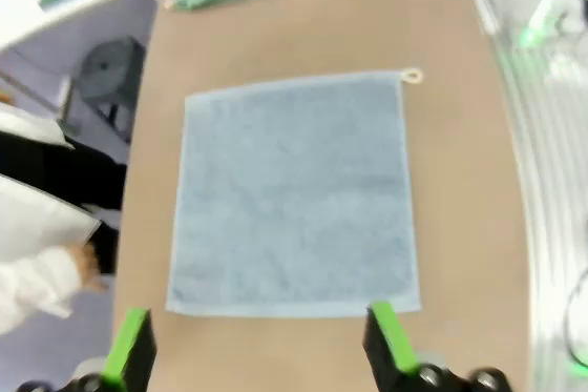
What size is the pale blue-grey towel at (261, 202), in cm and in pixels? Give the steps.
Actual size ≈ 33.3 cm
Edges: (177, 209), (409, 190)
Size in the image = √((409 − 177)² + (209 − 190)²) = 233 px
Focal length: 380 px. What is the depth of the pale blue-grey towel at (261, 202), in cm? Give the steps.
Depth = focal length × actual size / size in the image = 380 × 33.3 / 233 = 54.3 cm
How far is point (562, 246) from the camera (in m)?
0.506
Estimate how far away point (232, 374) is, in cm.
48.3
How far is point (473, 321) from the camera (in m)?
0.412
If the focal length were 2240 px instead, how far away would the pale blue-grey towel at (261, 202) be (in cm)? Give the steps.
Depth = focal length × actual size / size in the image = 2240 × 33.3 / 233 = 320.1 cm
